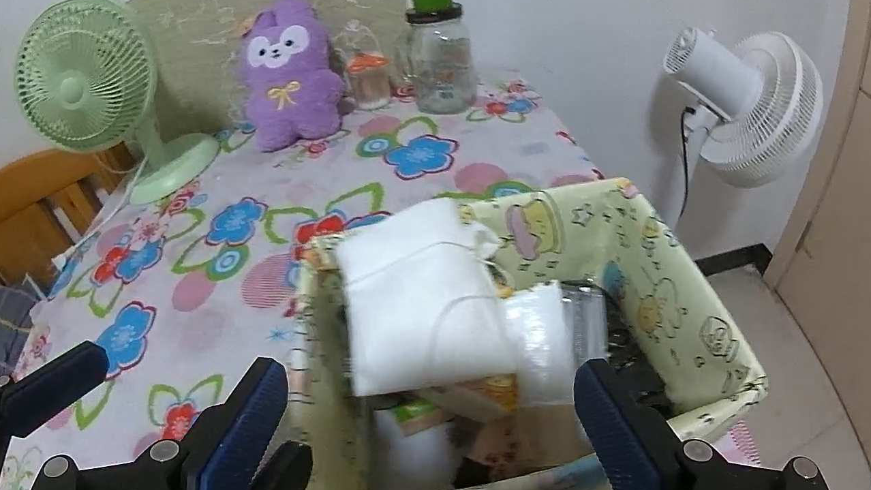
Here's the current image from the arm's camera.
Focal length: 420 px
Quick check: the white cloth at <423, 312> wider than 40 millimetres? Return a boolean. true
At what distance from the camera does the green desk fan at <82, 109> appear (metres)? 0.358 metres
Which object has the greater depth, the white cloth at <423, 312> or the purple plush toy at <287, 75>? the purple plush toy
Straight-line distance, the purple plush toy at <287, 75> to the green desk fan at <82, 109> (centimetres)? 27.8 centimetres
